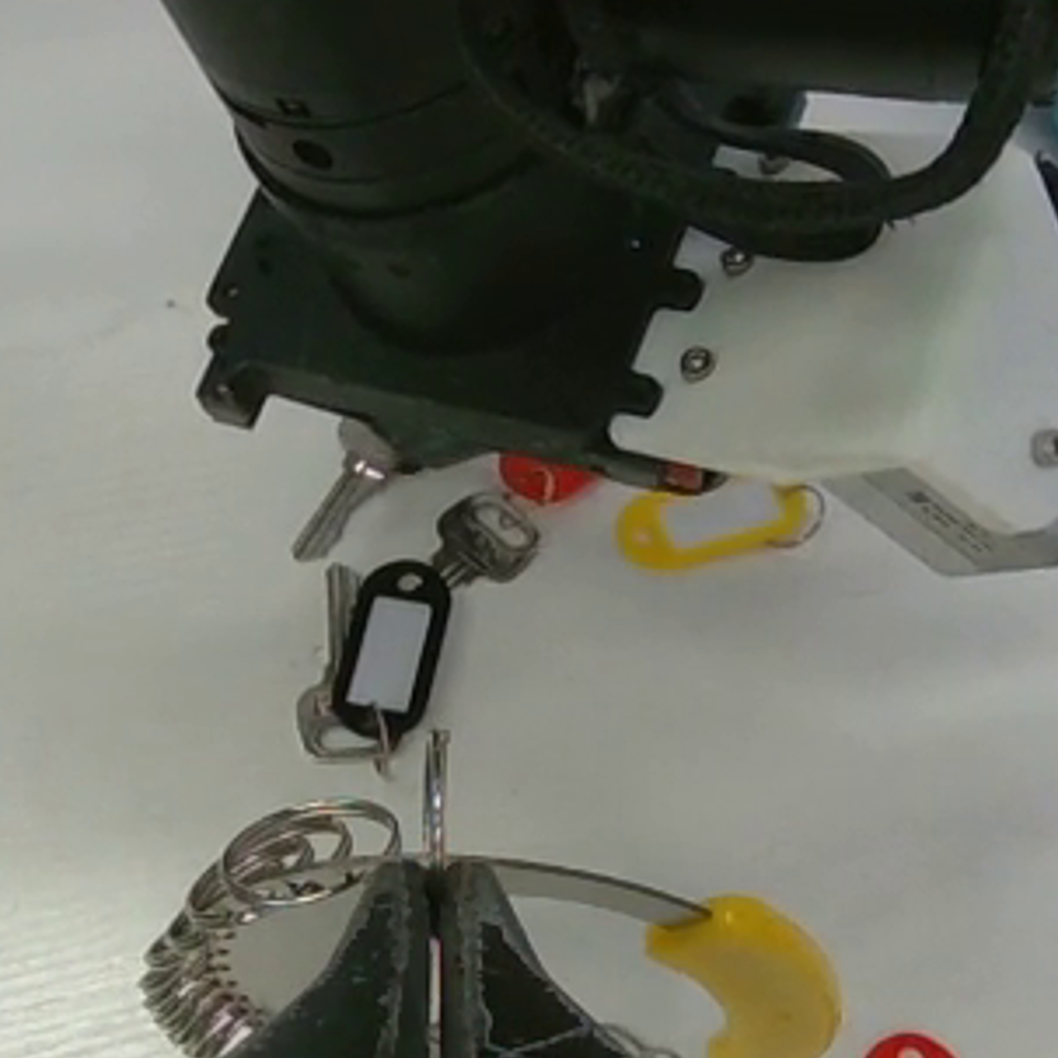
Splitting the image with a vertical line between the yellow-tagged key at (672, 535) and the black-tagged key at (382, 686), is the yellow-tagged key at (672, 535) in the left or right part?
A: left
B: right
B: right
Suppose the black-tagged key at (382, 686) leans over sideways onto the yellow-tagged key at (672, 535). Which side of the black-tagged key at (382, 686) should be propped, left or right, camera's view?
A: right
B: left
A: right
